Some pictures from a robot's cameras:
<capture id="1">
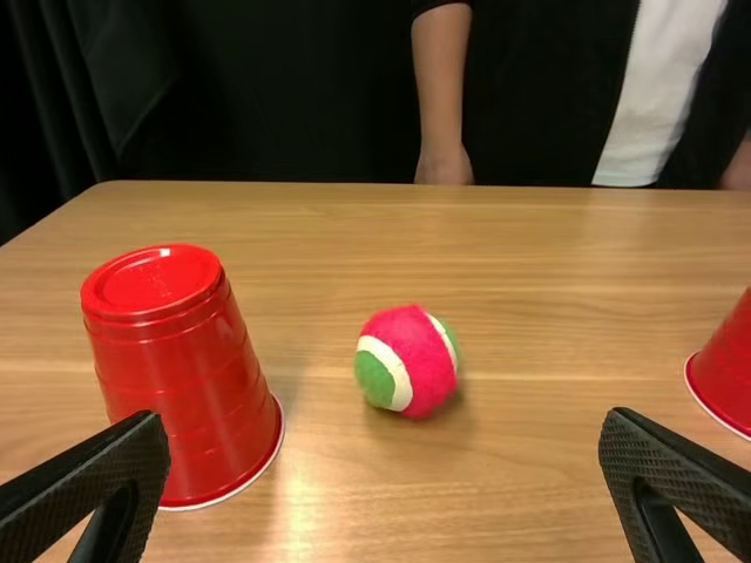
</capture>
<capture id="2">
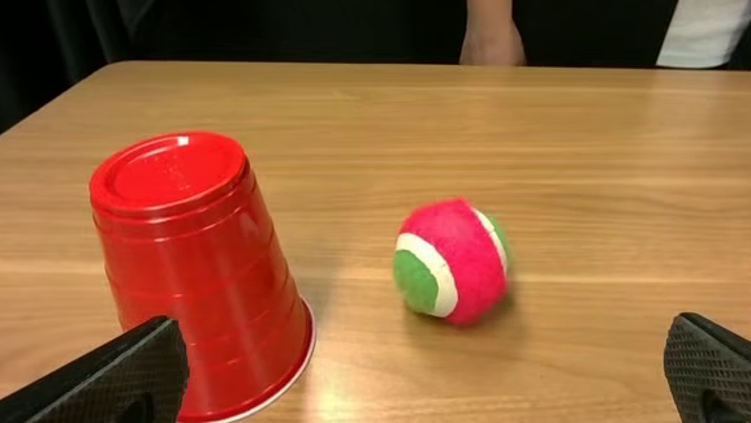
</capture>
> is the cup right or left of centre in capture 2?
left
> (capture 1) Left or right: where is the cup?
left
